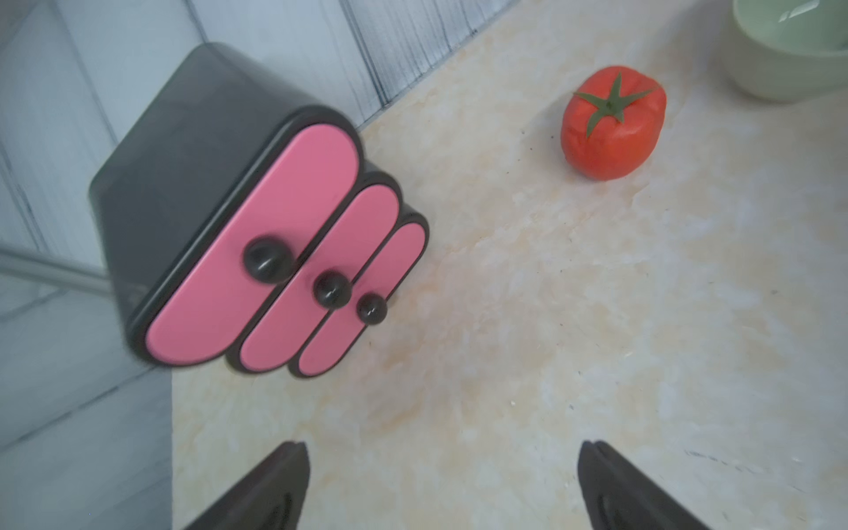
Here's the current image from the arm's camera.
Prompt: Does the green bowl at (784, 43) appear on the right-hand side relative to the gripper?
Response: Yes.

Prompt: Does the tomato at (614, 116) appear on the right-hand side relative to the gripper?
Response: Yes.

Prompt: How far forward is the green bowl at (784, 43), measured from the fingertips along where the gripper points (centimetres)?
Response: 17.2

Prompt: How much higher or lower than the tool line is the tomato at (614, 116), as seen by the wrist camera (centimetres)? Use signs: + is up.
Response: 8.9

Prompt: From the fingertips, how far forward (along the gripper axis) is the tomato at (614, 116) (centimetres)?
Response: 18.1

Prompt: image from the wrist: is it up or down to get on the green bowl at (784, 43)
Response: up

